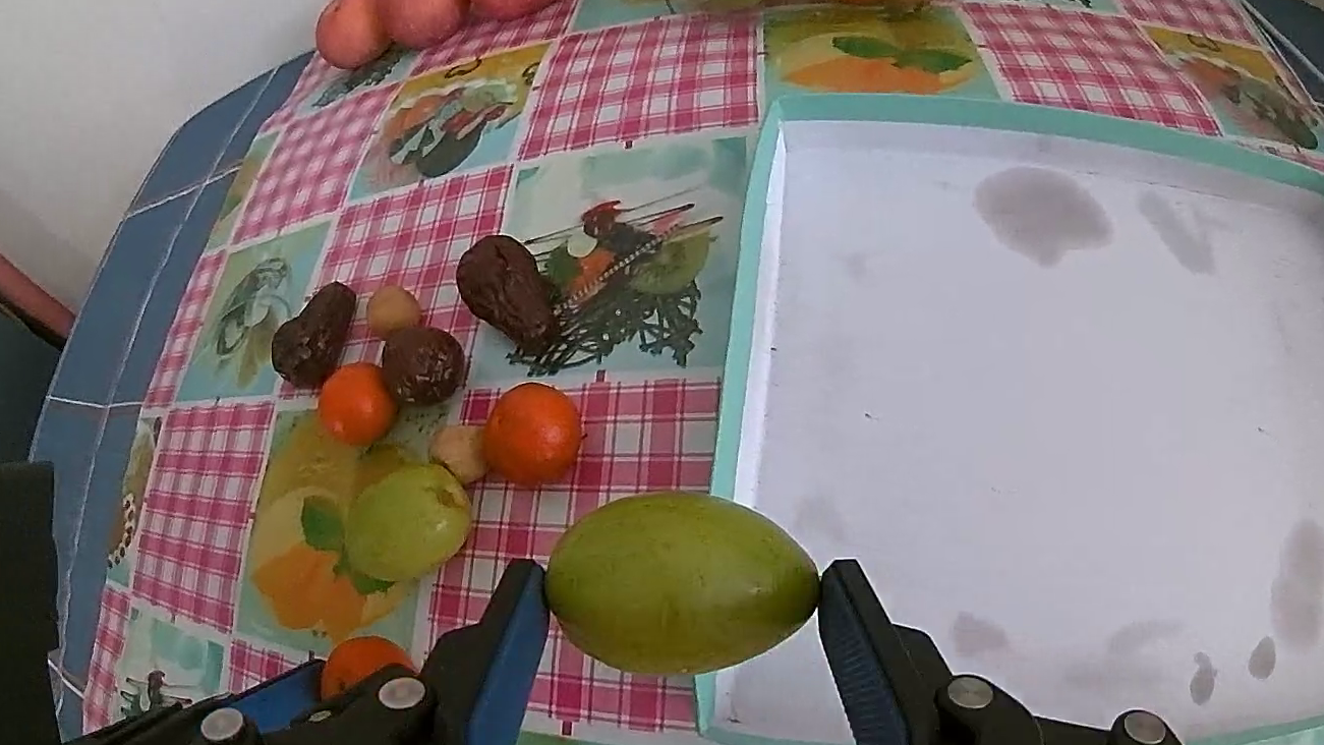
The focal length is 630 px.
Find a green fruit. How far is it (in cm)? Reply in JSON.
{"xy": [672, 579], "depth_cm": 11.1}
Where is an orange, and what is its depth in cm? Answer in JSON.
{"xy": [530, 433], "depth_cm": 20.2}
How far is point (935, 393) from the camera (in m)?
0.197
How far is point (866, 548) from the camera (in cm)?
18.5
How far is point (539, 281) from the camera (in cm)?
24.4
